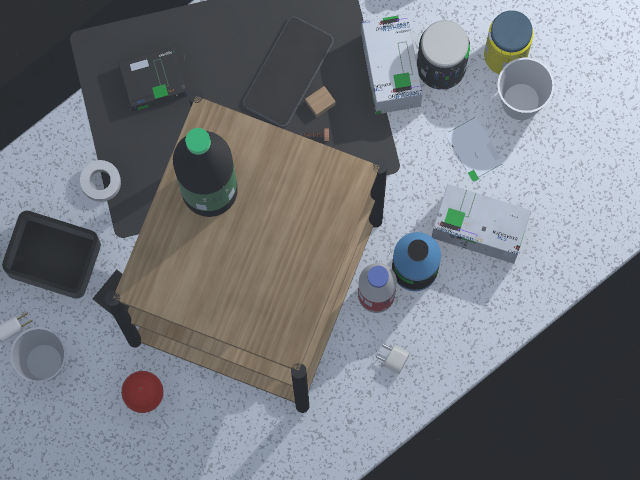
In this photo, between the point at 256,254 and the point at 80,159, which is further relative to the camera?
the point at 80,159

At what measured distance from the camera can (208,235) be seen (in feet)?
11.397

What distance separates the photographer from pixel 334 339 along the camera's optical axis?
3.840 m

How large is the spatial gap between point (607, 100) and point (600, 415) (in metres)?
0.971

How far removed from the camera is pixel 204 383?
3.829 m

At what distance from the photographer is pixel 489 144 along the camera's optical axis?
389.2cm

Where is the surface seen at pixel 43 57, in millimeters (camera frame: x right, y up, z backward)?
(-517, 341, -4843)

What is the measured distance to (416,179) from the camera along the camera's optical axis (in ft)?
12.741

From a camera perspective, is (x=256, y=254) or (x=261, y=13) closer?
(x=256, y=254)

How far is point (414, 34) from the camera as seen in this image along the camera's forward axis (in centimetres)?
392.5

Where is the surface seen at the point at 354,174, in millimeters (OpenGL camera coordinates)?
(46, 88, -3488)

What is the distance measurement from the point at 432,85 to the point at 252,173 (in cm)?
49.8

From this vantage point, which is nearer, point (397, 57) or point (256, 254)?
point (256, 254)

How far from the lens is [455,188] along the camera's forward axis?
3.803 metres

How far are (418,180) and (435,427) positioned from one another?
935 millimetres

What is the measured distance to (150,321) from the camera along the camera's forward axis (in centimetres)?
364.2

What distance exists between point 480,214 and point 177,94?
0.492m
